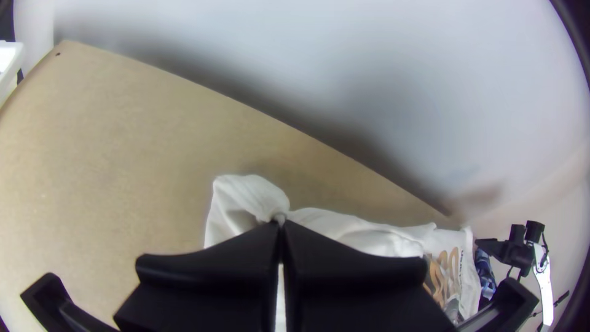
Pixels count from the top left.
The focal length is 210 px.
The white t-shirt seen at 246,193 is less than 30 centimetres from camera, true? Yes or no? yes
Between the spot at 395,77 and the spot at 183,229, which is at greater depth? the spot at 395,77
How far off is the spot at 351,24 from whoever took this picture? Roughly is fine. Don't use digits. twenty-five centimetres
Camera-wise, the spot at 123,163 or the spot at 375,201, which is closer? the spot at 123,163
